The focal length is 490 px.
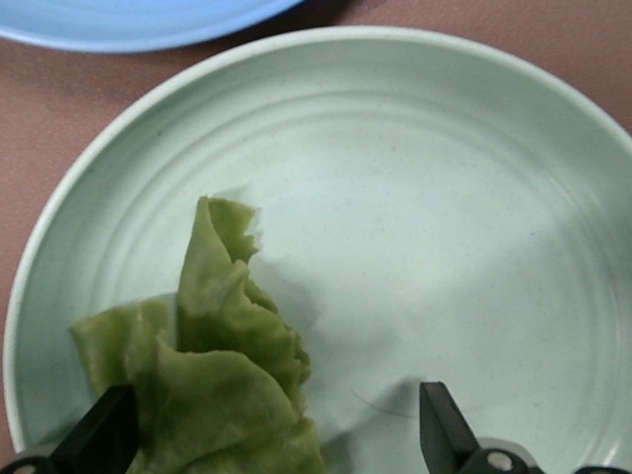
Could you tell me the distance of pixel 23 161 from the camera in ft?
0.484

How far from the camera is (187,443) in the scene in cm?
13.3

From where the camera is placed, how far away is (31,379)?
13.6 cm

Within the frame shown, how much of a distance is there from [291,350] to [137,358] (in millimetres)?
44

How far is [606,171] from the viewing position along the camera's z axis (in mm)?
127

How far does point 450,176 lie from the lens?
141mm

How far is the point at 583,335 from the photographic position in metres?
0.146

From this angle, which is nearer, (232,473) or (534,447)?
(232,473)

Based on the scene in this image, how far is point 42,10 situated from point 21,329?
0.281 feet

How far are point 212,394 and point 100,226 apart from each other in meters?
0.056

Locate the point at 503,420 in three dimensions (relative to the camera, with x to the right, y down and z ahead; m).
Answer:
(0.059, 0.058, 0.155)

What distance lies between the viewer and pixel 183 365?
0.130 m

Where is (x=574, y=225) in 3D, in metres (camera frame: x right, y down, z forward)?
(0.074, -0.003, 0.138)

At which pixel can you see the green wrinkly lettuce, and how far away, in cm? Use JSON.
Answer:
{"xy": [215, 393], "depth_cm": 13.1}

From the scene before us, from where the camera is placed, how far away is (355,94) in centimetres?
13.2

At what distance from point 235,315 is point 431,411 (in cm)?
6.0
